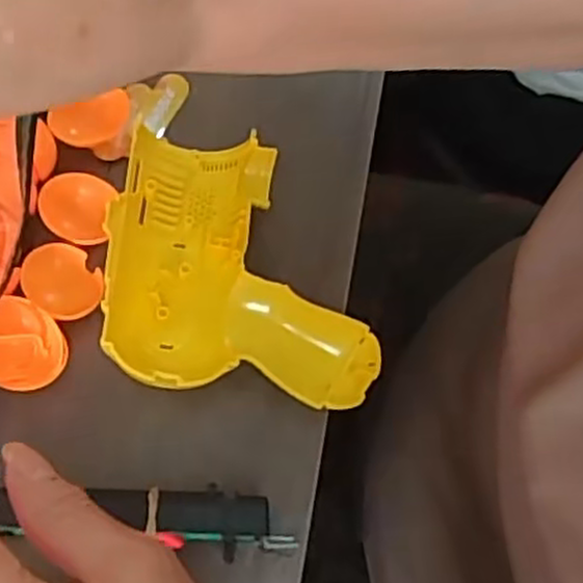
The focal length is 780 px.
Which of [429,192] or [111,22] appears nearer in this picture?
[111,22]

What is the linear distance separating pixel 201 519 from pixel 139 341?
8.1cm

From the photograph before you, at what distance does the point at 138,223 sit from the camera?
368 mm

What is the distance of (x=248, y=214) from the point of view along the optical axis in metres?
0.37

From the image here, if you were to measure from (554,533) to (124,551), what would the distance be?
0.14 meters

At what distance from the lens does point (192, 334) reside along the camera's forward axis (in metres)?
0.36

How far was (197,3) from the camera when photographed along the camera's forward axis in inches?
9.77

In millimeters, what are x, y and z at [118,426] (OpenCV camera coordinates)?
(-78, 60, 351)

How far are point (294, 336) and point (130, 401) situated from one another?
8.0cm

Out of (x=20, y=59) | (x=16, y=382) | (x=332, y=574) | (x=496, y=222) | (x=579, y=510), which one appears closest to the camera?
(x=20, y=59)

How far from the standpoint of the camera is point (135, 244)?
0.36 meters

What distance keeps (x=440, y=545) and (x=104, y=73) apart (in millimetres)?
271

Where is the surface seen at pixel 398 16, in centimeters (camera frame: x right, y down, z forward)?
(3.3, -8.4, 23.4)

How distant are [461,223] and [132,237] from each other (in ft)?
0.86

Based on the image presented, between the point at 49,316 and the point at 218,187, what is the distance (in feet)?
0.35

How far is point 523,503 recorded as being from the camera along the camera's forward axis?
0.947ft

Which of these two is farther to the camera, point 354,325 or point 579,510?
point 354,325

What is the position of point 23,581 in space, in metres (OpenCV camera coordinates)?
(-0.068, 0.073, 0.198)

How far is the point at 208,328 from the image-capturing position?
1.175ft

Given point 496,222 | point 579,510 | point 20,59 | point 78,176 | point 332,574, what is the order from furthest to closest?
point 496,222 > point 332,574 > point 78,176 > point 579,510 > point 20,59

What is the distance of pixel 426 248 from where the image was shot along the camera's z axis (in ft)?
1.74

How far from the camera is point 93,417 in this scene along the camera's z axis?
350 mm

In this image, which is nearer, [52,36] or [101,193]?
[52,36]
